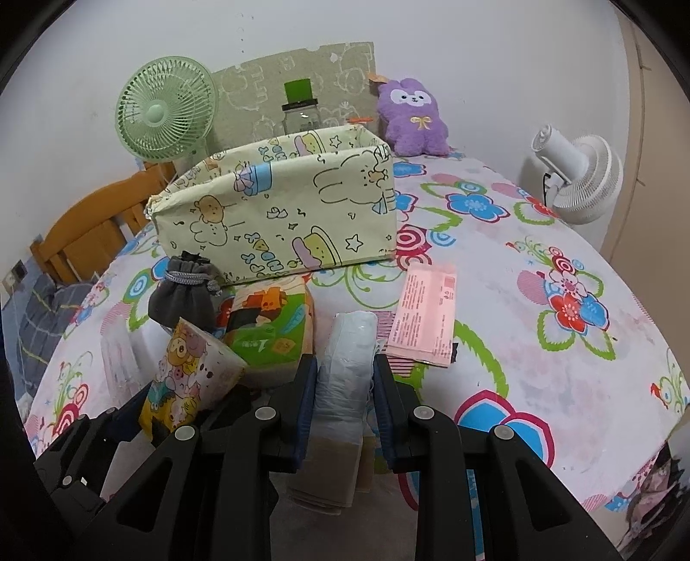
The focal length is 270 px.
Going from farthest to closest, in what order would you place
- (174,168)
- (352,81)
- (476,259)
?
(174,168) > (352,81) > (476,259)

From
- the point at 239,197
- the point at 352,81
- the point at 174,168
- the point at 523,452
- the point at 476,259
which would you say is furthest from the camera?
the point at 174,168

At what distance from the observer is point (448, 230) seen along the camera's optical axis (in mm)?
249

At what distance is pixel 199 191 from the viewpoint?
15.8cm

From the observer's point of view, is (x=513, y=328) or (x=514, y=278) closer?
(x=513, y=328)

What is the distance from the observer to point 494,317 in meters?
0.163

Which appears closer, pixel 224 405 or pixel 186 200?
pixel 224 405

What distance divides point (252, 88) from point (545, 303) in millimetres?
689

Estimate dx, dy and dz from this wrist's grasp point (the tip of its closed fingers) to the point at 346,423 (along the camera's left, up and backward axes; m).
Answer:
(0.000, -0.013, 0.034)

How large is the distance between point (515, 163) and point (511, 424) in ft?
2.665

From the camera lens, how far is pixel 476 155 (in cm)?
60.3

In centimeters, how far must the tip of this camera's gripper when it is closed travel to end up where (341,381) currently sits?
2.4

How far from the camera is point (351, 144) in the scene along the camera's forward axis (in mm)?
278

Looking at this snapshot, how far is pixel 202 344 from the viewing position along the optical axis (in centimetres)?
11.4

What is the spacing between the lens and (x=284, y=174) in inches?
6.33

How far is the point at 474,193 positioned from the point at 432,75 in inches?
16.79

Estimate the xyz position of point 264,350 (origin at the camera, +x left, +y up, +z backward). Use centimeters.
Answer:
(4.4, -3.1, -14.3)

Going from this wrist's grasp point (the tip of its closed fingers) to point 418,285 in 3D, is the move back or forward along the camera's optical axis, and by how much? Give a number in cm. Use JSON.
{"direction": "forward", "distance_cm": 5.5}

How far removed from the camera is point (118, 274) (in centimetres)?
30.2

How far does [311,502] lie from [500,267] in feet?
0.709

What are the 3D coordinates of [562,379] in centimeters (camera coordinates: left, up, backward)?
(-13.7, -5.2, -11.7)

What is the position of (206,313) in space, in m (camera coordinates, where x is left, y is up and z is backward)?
(0.101, -0.013, -0.180)

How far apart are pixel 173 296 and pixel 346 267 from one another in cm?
14.1

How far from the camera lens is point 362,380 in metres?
0.106

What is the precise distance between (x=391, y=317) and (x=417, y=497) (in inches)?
4.56

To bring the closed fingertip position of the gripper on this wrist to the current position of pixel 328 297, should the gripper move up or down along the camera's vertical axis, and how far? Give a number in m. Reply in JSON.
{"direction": "up", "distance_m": 0.035}

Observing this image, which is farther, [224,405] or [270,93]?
[270,93]
